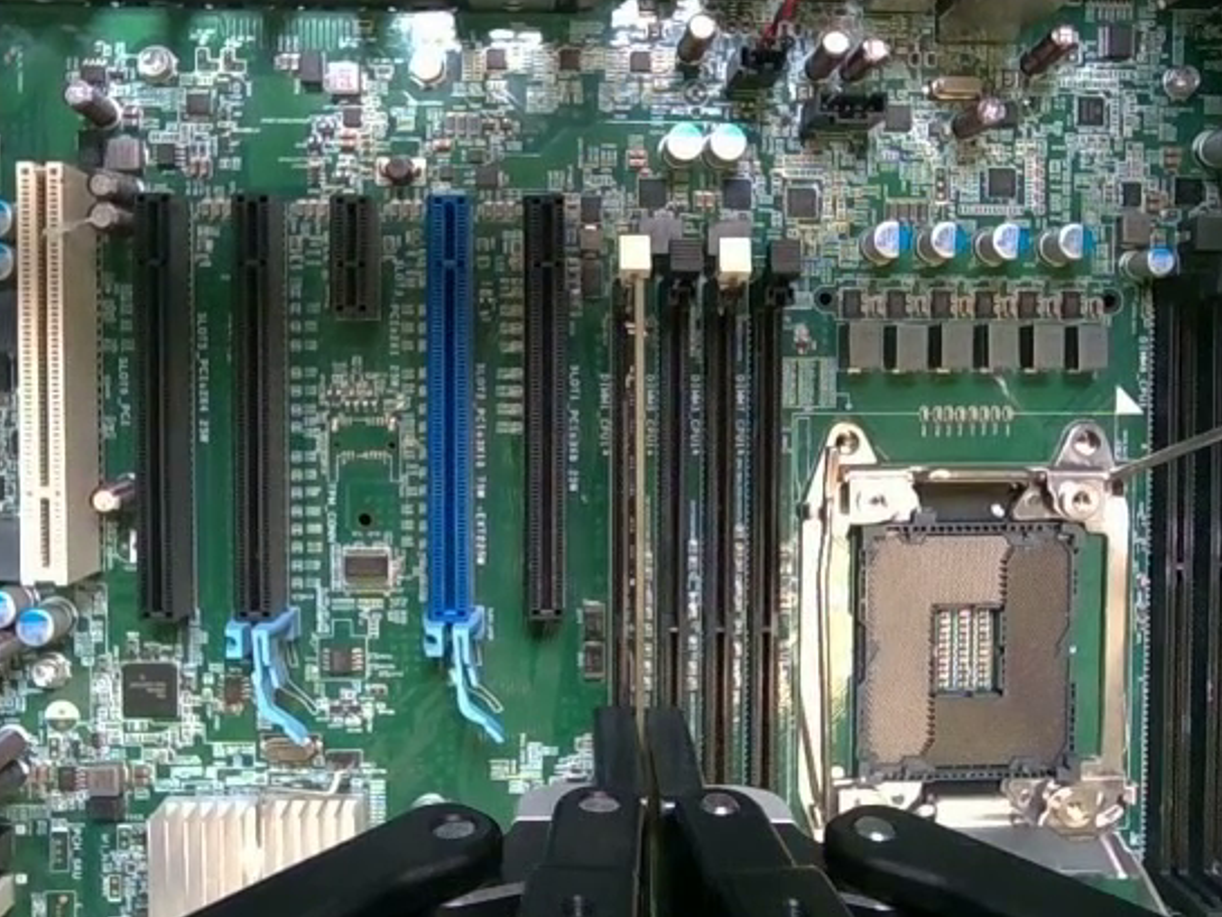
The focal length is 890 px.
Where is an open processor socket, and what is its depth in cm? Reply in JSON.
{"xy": [976, 628], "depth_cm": 20.1}
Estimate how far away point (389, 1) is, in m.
0.192
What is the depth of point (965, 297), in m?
0.201
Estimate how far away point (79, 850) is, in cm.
19.5
